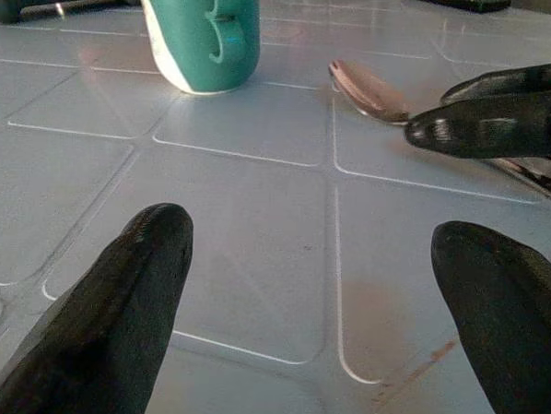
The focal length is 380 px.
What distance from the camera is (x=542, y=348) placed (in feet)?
0.20

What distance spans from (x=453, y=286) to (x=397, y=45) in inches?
13.18

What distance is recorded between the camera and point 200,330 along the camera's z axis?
4.74 inches

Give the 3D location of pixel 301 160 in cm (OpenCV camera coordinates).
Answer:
(1.4, -2.4, 19.7)

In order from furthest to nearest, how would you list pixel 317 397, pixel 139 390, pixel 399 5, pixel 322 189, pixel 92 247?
pixel 399 5 > pixel 322 189 > pixel 92 247 > pixel 317 397 > pixel 139 390

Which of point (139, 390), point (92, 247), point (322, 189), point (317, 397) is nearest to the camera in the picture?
point (139, 390)

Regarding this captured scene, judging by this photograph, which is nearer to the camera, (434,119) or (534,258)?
(534,258)

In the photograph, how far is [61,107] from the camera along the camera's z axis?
0.26m

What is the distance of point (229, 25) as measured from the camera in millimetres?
219

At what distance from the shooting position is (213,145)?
0.690 feet

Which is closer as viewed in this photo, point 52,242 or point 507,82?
point 52,242

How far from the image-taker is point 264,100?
25.8 centimetres

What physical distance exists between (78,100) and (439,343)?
268 mm

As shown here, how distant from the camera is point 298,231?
156 mm

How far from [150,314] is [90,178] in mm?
137

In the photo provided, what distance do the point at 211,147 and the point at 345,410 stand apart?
0.15m

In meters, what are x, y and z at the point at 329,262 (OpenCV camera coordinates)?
(0.021, 0.021, 0.143)

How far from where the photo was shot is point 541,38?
0.40m

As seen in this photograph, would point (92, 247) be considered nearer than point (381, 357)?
No

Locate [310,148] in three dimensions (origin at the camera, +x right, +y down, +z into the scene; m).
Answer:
(0.019, -0.032, 0.206)

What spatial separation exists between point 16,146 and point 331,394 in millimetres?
215

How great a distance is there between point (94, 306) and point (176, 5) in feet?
0.67

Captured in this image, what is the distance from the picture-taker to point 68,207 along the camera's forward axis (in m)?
0.17
